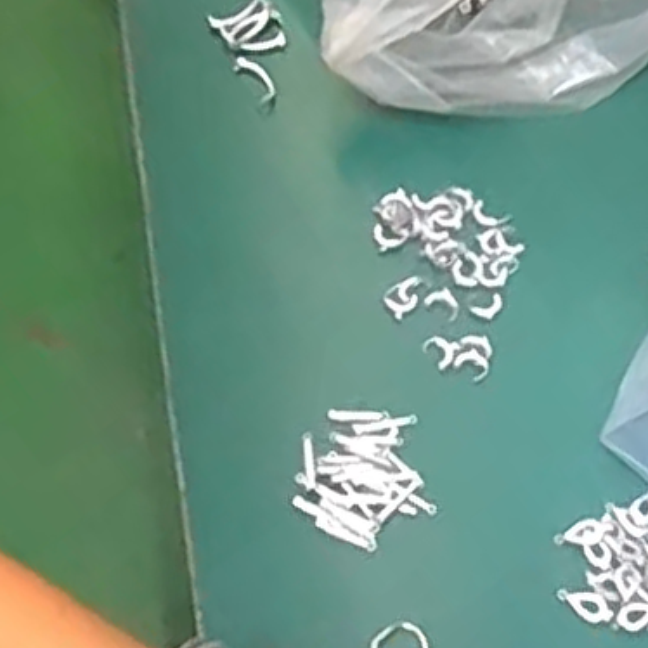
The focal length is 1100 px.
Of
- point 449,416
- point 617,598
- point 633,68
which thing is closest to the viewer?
point 617,598

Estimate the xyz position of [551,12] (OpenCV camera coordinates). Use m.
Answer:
(0.109, -0.149, 0.515)

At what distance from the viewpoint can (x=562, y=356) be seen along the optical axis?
0.448m

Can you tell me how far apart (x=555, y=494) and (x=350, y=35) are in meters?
0.211

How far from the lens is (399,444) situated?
0.431 metres

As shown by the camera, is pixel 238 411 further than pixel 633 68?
No

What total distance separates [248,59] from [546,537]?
27.0cm

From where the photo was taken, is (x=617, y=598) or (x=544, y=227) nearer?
(x=617, y=598)

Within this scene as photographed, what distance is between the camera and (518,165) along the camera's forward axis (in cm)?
50.0

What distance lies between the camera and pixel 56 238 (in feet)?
4.473

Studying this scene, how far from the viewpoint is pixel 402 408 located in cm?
44.2

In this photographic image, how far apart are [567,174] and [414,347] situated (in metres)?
0.116

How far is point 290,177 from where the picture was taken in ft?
1.646

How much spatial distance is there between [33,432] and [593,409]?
95.0 centimetres

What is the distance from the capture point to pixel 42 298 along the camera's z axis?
4.373 ft

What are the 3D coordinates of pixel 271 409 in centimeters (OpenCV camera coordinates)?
(-2.0, 3.4, 44.6)

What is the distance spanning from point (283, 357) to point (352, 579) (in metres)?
0.098

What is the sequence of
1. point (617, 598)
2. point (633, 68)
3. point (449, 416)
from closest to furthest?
point (617, 598), point (449, 416), point (633, 68)

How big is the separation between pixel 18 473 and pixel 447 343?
35.79 inches

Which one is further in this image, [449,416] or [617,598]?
[449,416]

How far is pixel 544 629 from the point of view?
396mm

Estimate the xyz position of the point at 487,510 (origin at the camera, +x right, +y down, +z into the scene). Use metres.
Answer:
(0.064, 0.072, 0.420)

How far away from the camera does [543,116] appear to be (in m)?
0.512
